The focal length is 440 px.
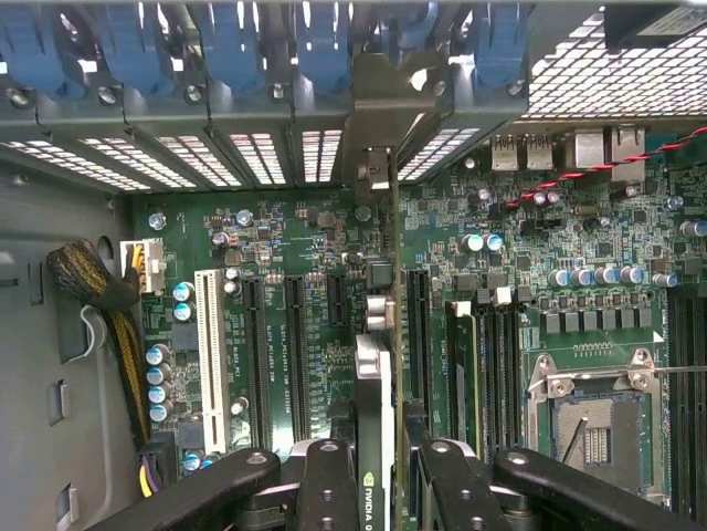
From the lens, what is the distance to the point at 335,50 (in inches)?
3.81

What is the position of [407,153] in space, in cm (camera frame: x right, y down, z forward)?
(2.0, -4.4, 16.2)

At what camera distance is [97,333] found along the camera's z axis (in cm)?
17.0

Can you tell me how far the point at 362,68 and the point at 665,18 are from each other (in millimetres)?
64

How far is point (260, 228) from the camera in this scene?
218 millimetres

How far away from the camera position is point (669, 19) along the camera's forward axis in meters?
0.086

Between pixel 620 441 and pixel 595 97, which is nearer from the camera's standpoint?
pixel 595 97

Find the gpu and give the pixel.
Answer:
(372, 381)

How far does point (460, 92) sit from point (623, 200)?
170mm

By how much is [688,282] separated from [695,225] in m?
0.032

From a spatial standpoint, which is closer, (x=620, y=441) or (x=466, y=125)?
(x=466, y=125)

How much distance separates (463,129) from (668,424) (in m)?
0.221

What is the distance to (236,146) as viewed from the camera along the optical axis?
0.135 meters

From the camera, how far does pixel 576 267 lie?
233 mm

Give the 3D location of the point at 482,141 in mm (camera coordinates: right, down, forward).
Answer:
(44, -44, 146)

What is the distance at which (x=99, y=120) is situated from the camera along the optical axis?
4.18 inches

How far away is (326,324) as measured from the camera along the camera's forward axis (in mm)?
222

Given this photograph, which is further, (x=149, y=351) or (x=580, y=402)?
(x=580, y=402)

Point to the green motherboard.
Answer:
(276,243)
